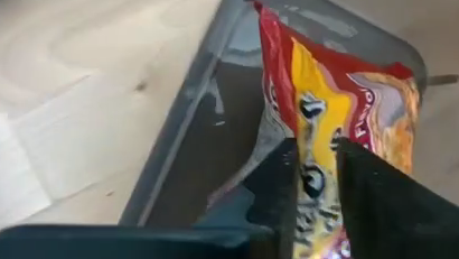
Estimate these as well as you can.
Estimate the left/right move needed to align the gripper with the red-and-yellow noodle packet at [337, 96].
0.3 inches to the right or so.
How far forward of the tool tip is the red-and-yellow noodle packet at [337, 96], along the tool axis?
It's 0.3 inches.
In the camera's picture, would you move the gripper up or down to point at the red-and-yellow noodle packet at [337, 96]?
That's a move up.
